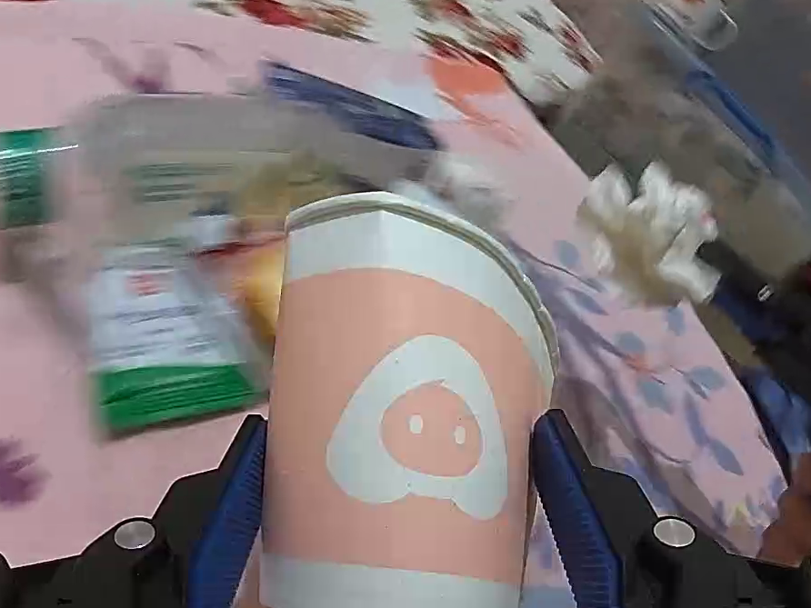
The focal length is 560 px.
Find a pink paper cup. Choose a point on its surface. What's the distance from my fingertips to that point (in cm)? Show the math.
Where the fingertips would meet: pixel (405, 437), depth: about 13.1 cm
Pink paper cup: pixel (413, 335), depth: about 10.8 cm
Forward = object depth - fingertip depth = 10.8 - 13.1 = -2.3 cm
Right of the fingertips: about 0.2 cm
Down from the fingertips: about -2.6 cm
Straight-line distance = sqrt(forward^2 + right^2 + down^2) = sqrt((-2.3)^2 + 0.2^2 + (-2.6)^2) = 3.5 cm
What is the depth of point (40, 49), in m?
0.30
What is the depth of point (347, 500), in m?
0.09
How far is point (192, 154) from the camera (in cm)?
21.6
